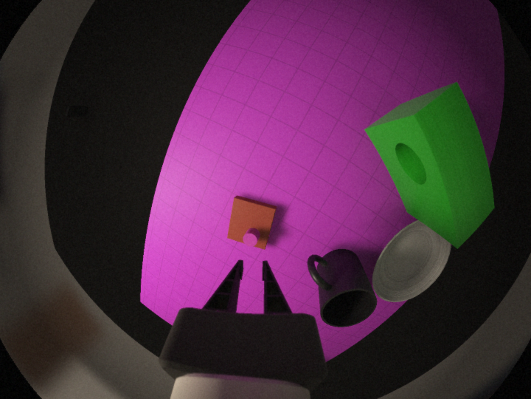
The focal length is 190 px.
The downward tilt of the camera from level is 72 deg.
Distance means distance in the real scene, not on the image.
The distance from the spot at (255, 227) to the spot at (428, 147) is 24cm.
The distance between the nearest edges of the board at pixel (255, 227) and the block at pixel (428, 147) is 17cm.
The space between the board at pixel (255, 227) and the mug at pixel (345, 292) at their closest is 7cm.
